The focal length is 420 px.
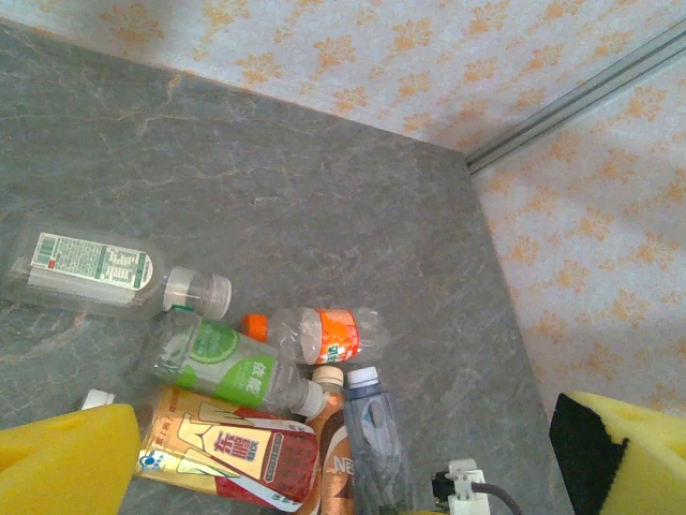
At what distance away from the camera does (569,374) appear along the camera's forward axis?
2.291ft

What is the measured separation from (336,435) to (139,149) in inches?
13.24

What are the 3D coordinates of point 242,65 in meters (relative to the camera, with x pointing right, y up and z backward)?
(-0.113, 0.228, -0.497)

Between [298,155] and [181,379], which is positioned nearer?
[181,379]

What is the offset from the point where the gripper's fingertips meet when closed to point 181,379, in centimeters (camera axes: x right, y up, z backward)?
(-12.0, -5.7, -22.6)

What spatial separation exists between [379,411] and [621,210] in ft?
1.648

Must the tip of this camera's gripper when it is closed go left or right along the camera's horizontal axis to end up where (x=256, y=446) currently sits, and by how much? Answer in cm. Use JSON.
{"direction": "left", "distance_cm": 6.3}

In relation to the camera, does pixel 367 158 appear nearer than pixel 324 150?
No

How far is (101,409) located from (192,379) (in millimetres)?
254

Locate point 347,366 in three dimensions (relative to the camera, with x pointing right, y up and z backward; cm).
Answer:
(1.1, -12.3, -48.0)

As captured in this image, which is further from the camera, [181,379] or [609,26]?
[609,26]

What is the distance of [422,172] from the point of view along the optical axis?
70.8cm

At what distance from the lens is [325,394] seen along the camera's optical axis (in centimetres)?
41.3

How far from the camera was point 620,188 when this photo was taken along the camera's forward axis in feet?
2.127

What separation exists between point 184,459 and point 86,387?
0.103 m

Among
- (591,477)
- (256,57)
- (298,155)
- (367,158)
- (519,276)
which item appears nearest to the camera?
(591,477)

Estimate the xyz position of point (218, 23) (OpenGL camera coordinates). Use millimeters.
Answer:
(-125, 245, -436)

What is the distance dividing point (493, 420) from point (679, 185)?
1.393ft

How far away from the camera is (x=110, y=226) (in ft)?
1.234

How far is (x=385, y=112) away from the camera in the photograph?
2.111 ft

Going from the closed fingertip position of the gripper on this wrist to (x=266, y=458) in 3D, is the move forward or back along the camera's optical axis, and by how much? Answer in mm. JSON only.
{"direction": "forward", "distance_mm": 229}

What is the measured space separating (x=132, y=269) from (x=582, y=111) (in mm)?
715

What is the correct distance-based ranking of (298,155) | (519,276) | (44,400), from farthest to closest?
(519,276)
(298,155)
(44,400)

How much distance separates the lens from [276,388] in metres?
0.359

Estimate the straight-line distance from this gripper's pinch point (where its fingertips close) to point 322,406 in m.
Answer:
0.330

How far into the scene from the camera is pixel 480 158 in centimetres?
81.1

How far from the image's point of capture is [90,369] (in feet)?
1.085
